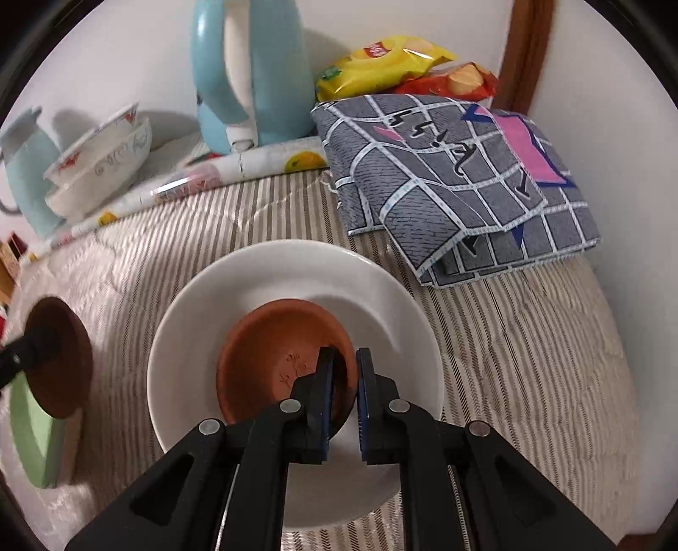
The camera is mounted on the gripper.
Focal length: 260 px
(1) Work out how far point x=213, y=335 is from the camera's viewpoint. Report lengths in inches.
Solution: Seen from the camera, point x=213, y=335 lies at a depth of 4.5 in.
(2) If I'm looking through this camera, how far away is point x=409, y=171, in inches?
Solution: Relative to the camera, point x=409, y=171 sits at a depth of 5.6 in.
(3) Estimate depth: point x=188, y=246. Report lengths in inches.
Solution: From where the picture was taken, point x=188, y=246 is about 7.6 in away.
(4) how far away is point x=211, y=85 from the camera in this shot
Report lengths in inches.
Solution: In camera coordinates, point x=211, y=85 has a depth of 5.3 in.
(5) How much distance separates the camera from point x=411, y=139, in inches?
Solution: From where the picture was taken, point x=411, y=139 is about 7.3 in away.
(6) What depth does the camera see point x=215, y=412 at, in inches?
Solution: From where the picture was taken, point x=215, y=412 is about 4.1 in away.
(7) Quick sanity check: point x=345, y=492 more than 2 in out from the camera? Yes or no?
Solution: yes
